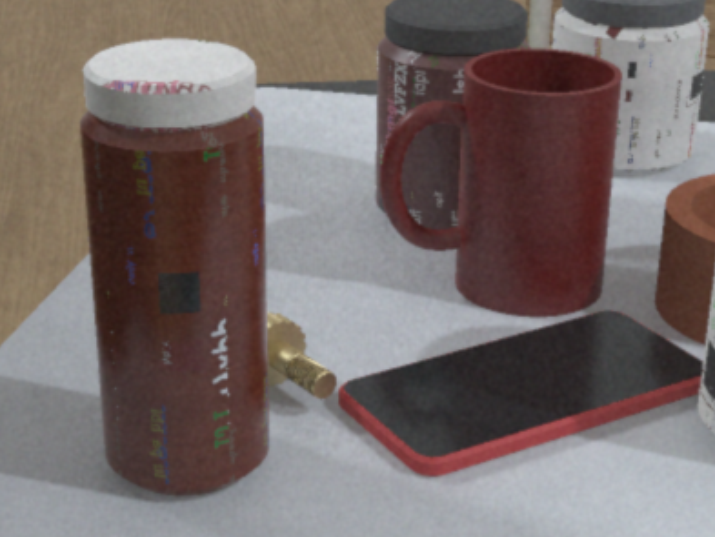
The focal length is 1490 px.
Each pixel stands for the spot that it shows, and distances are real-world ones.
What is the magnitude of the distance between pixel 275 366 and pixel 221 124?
0.465ft

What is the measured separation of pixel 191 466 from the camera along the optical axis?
51.8 centimetres

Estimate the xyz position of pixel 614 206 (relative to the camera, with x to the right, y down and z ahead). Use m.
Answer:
(0.135, -0.032, 0.781)

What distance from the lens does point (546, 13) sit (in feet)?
6.391

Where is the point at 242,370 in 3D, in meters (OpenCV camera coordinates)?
(-0.040, 0.035, 0.513)

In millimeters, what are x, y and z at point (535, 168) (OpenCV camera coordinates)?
(76, -42, 633)

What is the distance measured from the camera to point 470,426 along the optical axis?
559 millimetres

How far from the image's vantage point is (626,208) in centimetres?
77.9

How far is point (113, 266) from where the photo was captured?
492 millimetres

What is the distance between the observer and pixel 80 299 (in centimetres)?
67.4

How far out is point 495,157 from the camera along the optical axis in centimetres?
63.8

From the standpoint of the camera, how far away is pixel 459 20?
707 millimetres

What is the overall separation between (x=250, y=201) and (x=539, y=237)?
0.630 ft

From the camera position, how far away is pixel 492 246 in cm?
65.5
